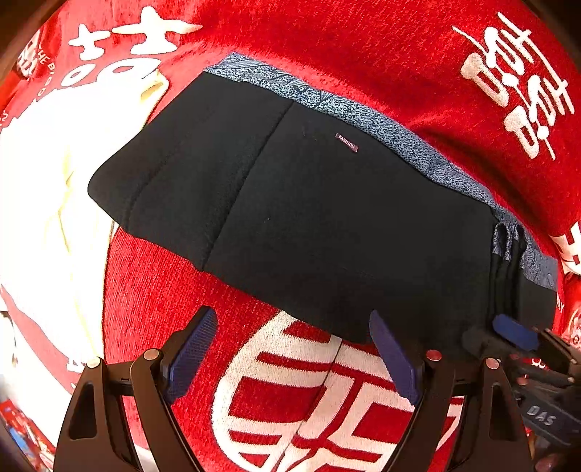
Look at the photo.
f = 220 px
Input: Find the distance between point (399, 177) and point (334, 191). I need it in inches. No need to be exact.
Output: 3
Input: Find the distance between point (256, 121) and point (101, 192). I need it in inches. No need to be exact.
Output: 6
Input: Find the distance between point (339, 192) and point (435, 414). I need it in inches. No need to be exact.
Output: 7
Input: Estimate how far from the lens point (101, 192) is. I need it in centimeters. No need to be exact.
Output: 15
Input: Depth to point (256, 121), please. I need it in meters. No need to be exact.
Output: 0.18
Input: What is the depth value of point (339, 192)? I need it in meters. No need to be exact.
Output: 0.18
